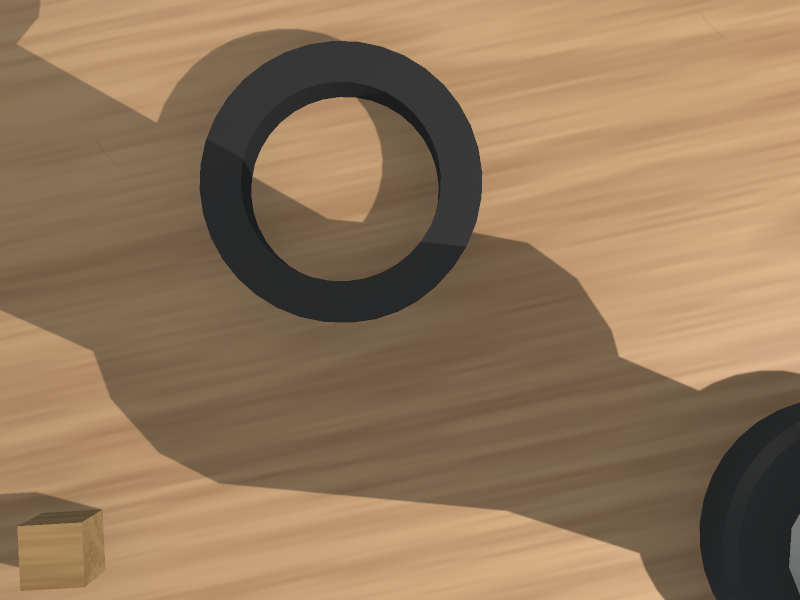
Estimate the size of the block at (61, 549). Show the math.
Actual size ≈ 3.1 cm
Edge pixels: (19, 552), (103, 547)
Size in the image = sqrt((103 - 19)^2 + (552 - 547)^2) = 84 px
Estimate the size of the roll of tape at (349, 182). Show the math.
Actual size ≈ 10.7 cm
Edge pixels: (200, 182), (481, 182)
Size in the image = 481 - 200 = 281 px
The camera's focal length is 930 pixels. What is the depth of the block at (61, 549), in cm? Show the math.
Depth = focal length * actual size / size in the image = 930 * 3.1 / 84 = 34.3 cm
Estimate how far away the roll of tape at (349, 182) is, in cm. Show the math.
Depth = focal length * actual size / size in the image = 930 * 10.7 / 281 = 35.4 cm
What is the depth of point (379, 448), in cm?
37.3
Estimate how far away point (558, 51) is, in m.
0.377
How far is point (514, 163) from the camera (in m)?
0.376
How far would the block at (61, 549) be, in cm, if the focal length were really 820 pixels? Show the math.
Depth = focal length * actual size / size in the image = 820 * 3.1 / 84 = 30.3 cm
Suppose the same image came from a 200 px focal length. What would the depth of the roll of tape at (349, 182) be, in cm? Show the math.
Depth = focal length * actual size / size in the image = 200 * 10.7 / 281 = 7.6 cm
